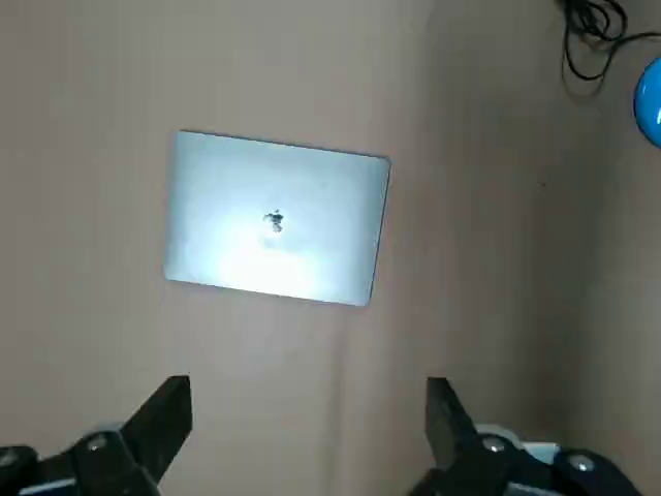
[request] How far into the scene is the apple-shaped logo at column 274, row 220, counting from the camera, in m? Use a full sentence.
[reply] The z-distance from the camera to the apple-shaped logo at column 274, row 220 is 0.580 meters.
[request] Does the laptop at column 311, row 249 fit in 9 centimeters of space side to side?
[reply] Nope.
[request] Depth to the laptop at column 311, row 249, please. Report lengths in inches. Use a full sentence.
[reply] The laptop at column 311, row 249 is at a depth of 23.0 inches.
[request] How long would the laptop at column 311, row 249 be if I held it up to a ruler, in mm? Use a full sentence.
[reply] Along its longest axis, the laptop at column 311, row 249 measures 308 millimeters.
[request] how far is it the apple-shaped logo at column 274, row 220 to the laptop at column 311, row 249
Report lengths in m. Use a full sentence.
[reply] Taking depth into account, the apple-shaped logo at column 274, row 220 and the laptop at column 311, row 249 are 0.068 meters apart.
